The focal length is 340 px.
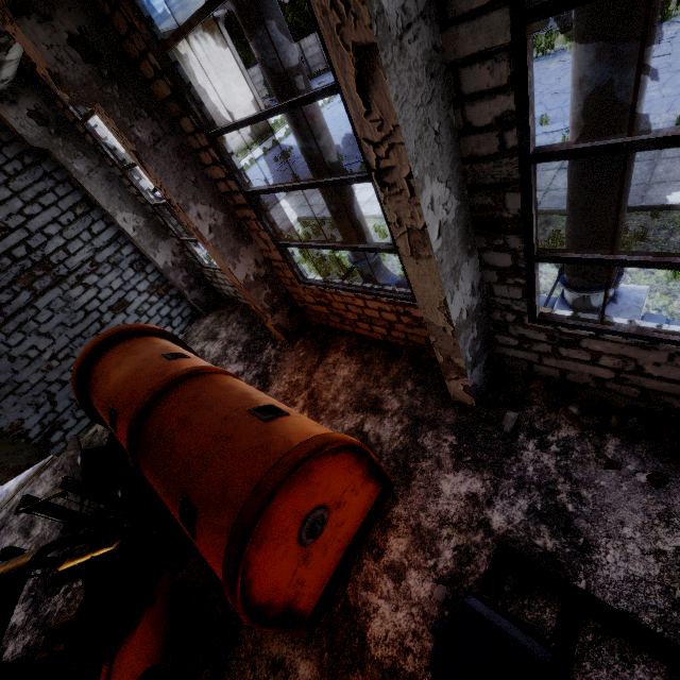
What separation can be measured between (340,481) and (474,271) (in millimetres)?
3002

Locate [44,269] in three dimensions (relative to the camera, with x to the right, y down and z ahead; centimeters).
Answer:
(-717, -171, 824)

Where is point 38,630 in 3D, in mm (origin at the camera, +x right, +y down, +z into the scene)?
(-5253, 5068, 5930)

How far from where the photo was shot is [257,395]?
5.01 metres

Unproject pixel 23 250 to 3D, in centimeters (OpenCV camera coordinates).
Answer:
(-736, -209, 791)

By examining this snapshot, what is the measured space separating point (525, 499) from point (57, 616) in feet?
26.1

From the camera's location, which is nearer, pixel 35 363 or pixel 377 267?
pixel 377 267

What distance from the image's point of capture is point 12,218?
7.67 m

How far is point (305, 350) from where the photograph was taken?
7.89m

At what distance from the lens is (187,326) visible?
11086 millimetres

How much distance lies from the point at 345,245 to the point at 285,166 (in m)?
18.2

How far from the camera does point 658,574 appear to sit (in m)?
3.37

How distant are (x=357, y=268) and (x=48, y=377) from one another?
840 cm

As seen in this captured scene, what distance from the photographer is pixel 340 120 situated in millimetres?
22656

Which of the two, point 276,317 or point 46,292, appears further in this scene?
point 46,292

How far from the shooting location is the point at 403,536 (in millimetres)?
4598

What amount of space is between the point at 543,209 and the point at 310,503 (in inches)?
332

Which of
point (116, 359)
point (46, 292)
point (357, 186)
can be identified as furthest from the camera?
point (357, 186)

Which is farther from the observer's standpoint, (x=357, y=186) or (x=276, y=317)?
(x=357, y=186)

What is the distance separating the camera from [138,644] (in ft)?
14.4

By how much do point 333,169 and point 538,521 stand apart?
593cm

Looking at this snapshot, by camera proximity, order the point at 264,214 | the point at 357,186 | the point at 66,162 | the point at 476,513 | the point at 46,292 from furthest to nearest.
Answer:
the point at 357,186, the point at 46,292, the point at 66,162, the point at 264,214, the point at 476,513

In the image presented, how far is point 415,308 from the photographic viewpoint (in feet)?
18.0
